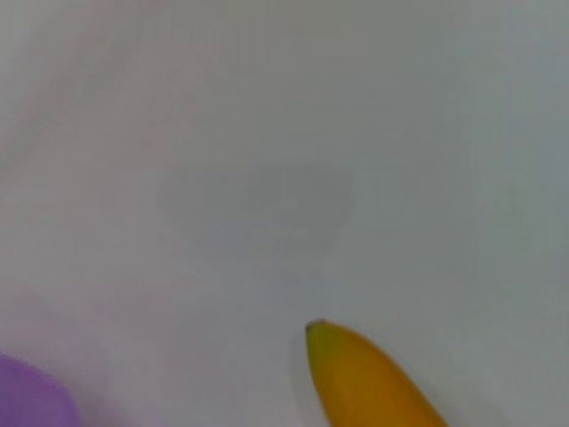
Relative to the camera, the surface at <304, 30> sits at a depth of 35.6 cm.
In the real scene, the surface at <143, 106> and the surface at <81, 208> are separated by 7.9 cm, point to point.
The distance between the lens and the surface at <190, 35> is 36.9 cm.
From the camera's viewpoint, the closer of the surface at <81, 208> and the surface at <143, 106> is the surface at <81, 208>.
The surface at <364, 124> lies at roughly 29.7 cm from the camera.
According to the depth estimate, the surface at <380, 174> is 27.4 cm from the camera.
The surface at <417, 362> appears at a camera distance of 21.4 cm.
